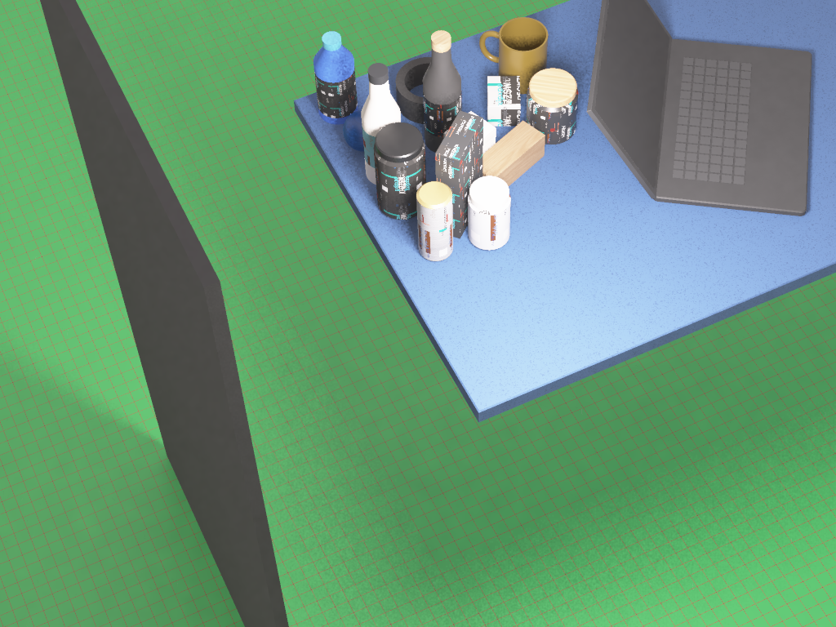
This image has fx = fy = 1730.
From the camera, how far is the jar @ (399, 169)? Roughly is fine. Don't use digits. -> two hundred fifty-nine centimetres
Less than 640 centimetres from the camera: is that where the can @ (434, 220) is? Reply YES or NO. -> YES
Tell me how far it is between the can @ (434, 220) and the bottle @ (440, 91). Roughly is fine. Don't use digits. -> twenty-three centimetres
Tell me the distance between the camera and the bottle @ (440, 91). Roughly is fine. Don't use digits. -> two hundred sixty-six centimetres
